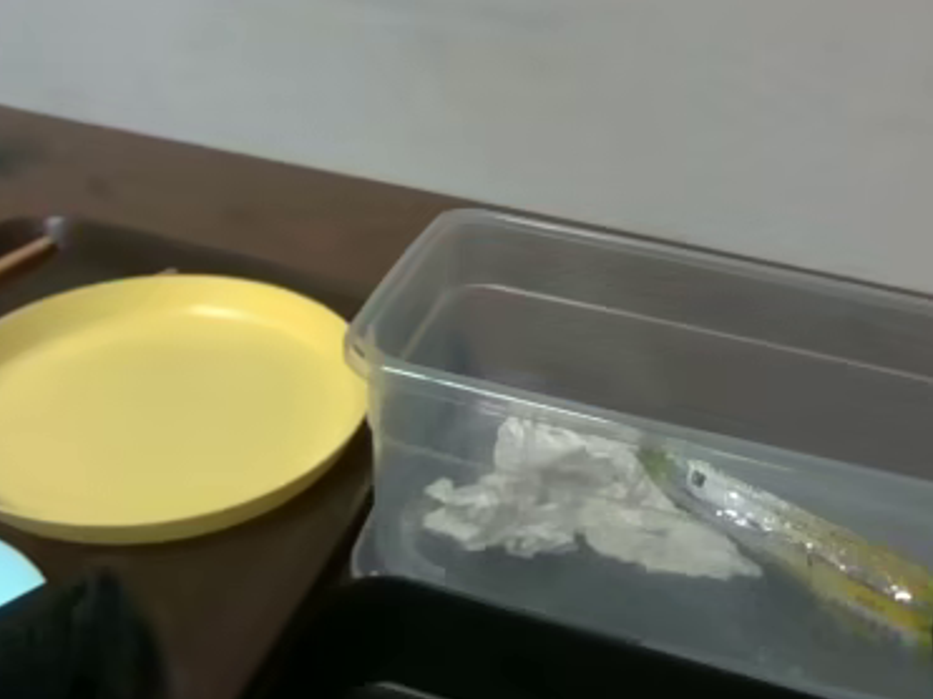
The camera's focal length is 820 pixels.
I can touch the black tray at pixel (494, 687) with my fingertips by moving 1 centimetre to the left, 14 centimetres down and 12 centimetres forward.
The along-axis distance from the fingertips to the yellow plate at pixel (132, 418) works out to 24 centimetres.
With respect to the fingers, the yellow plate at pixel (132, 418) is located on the left.
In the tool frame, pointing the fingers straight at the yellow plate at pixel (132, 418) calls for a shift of 17 centimetres left and 11 centimetres down.
